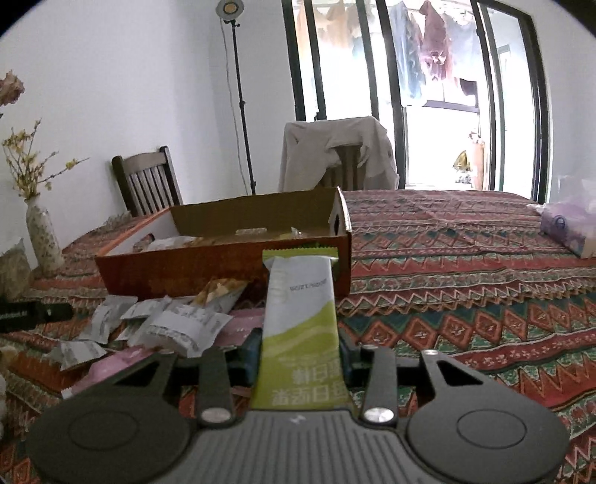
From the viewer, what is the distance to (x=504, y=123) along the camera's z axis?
1643 millimetres

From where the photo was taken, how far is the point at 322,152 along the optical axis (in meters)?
1.176

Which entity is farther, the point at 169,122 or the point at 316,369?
the point at 169,122

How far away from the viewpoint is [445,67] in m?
2.140

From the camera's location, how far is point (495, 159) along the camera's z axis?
71.28 inches

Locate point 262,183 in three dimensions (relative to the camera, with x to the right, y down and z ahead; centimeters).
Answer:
(-26.6, -62.7, 195.2)

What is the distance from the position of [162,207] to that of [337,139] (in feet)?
2.768

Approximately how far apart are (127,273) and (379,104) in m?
2.124

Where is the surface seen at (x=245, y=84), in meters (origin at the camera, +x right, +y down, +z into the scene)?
(-0.388, -1.329, 1.649)

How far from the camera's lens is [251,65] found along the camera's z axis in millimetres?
1587

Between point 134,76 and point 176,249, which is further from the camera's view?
point 134,76

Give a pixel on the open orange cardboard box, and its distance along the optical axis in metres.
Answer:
(223, 268), 0.282 metres

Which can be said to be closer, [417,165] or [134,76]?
[134,76]

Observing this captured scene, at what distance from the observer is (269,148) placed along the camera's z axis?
6.127ft

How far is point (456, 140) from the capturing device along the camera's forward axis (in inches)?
121.36

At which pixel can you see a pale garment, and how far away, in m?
(335, 152), 1.168 m

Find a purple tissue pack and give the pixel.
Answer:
(566, 227)

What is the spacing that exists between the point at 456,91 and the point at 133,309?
408.6cm

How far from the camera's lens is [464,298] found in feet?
0.845

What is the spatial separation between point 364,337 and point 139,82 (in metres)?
1.373
